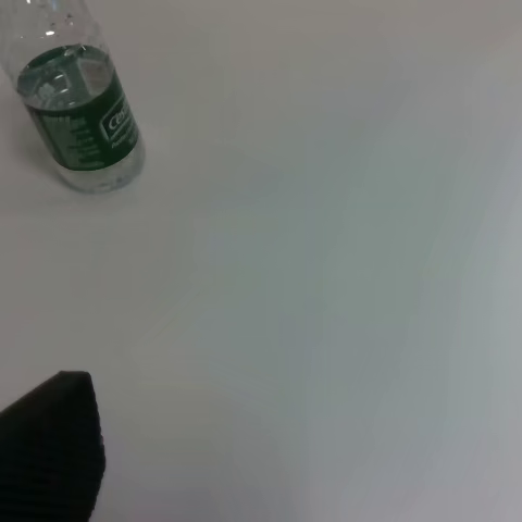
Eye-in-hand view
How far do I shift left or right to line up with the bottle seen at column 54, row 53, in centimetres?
left by 16.5
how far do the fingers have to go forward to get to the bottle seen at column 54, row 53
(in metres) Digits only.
0.288
